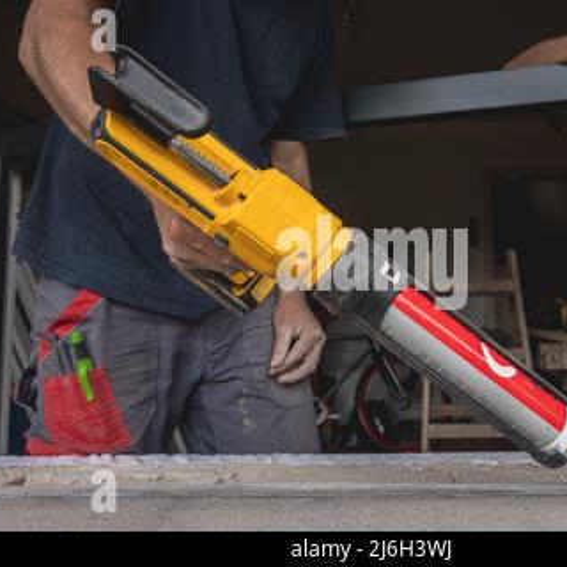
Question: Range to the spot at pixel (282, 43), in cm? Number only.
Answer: 129.4

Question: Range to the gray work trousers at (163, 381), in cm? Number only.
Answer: 125.5

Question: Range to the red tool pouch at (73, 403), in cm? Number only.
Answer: 118.9

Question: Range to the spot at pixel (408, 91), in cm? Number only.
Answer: 131.2

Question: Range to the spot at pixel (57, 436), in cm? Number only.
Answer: 119.2

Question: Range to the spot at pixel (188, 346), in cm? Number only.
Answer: 127.6

